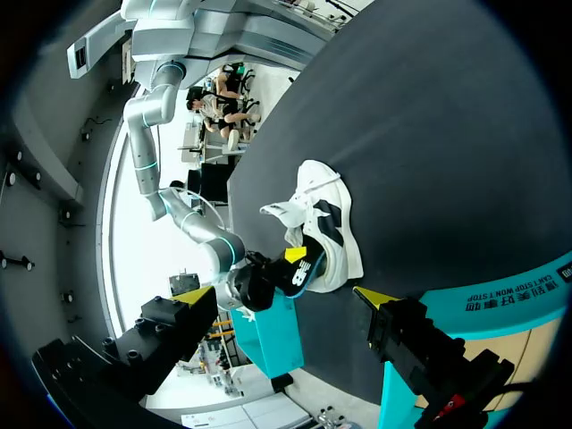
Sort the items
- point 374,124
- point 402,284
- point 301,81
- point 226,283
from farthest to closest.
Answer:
point 301,81 → point 226,283 → point 374,124 → point 402,284

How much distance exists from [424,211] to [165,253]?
3.356 meters

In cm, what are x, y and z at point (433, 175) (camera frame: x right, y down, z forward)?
(22.9, -6.7, 21.6)

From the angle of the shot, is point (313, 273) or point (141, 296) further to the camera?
point (141, 296)

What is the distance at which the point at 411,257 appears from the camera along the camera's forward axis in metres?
0.256

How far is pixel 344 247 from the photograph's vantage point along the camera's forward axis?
0.346 m

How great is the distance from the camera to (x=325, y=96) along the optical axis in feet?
1.324

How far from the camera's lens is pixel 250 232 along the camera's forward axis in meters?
0.874

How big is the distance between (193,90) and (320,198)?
4708 mm

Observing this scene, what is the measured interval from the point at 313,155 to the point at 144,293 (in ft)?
11.007

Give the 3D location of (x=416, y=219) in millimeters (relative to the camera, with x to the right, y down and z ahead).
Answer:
(211, 0, 250)

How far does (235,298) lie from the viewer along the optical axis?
1.337ft

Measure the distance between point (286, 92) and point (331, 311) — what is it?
70.1cm

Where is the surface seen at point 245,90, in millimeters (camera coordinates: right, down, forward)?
(-810, -2677, 3219)

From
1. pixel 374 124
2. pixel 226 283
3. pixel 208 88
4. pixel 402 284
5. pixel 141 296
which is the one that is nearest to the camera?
pixel 402 284

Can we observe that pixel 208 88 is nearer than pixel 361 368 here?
No

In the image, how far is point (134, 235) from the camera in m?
2.480

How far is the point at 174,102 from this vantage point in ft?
1.538

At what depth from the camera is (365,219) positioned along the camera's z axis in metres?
0.341

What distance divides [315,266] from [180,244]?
3.136 meters

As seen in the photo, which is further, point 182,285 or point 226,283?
point 182,285

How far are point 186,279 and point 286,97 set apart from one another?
2698 mm

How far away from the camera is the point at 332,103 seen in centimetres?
38.6
